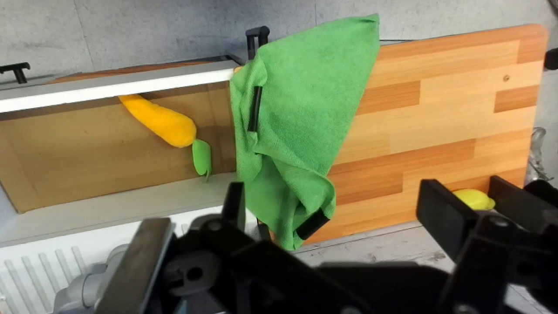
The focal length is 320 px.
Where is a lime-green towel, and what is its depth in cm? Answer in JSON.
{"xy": [305, 114], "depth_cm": 35.8}
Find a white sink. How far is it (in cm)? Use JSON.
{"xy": [108, 90], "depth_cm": 34.9}
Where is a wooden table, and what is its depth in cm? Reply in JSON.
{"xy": [436, 144], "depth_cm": 42.3}
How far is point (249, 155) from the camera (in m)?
0.375
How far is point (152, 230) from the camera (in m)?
0.103
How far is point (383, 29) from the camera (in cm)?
91.5
